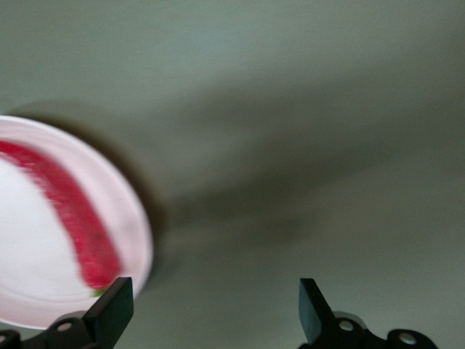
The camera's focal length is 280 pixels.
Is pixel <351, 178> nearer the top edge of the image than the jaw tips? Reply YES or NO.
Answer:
YES.
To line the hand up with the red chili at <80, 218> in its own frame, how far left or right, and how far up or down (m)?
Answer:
The sideways and vertical offset from the gripper's axis to the red chili at <80, 218> is 0.114 metres to the left and 0.024 metres up.
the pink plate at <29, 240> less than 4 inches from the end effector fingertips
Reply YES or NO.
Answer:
NO
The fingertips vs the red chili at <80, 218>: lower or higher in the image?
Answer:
In the image, the fingertips appear lower than the red chili at <80, 218>.
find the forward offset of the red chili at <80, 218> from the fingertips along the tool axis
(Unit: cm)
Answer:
Looks like 6.2 centimetres.
